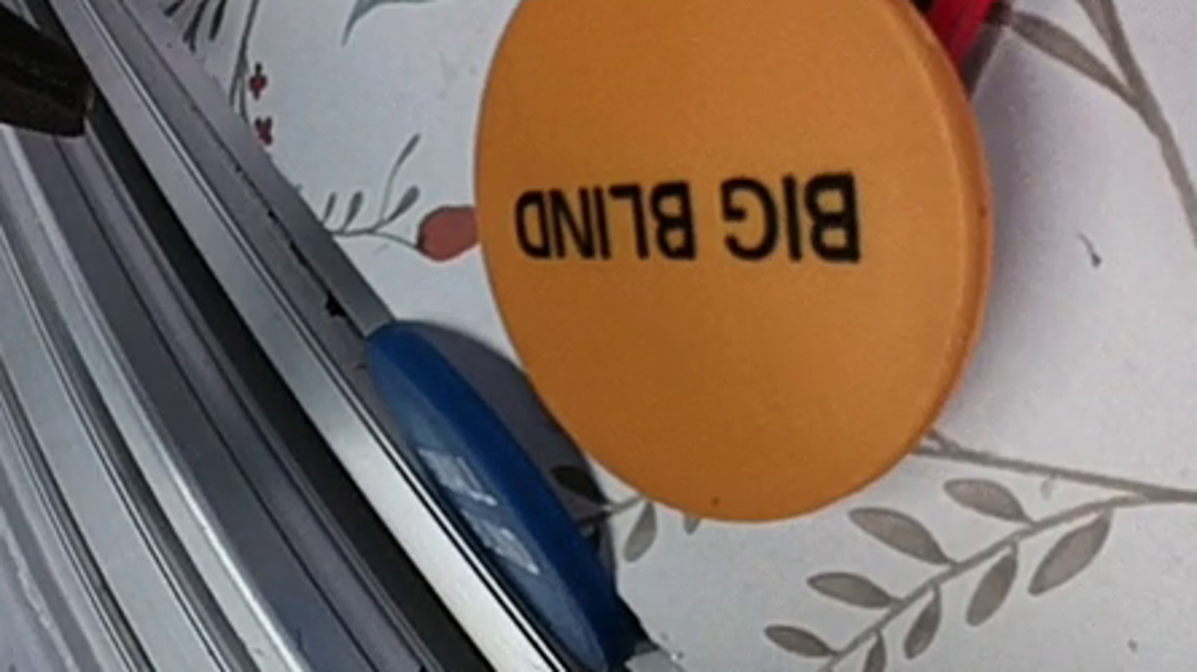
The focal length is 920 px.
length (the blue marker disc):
43 mm.
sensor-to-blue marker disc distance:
90 mm.
